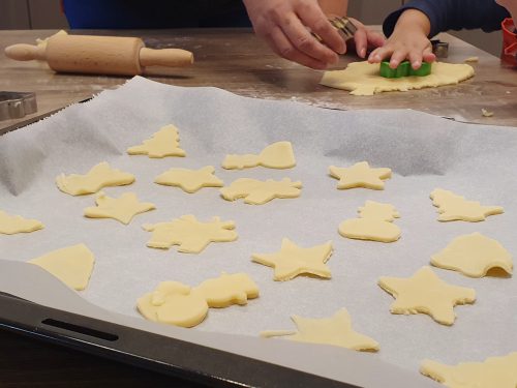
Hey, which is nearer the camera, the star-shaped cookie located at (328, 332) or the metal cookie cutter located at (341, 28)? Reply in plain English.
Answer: In this photo, of the star-shaped cookie located at (328, 332) and the metal cookie cutter located at (341, 28), the one closer to the camera is the star-shaped cookie.
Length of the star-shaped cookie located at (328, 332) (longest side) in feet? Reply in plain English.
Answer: Physically, the star-shaped cookie located at (328, 332) is about 0.3 feet in length.
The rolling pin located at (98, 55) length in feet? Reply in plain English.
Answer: A ruler laid along the rolling pin located at (98, 55) would read about 0.8 feet.
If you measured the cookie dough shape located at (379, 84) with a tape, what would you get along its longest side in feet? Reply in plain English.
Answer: The longest measurement of the cookie dough shape located at (379, 84) is around 0.6 feet.
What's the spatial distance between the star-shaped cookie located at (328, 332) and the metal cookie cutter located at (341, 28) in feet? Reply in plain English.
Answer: The star-shaped cookie located at (328, 332) and the metal cookie cutter located at (341, 28) sit about 2.2 feet from each other.
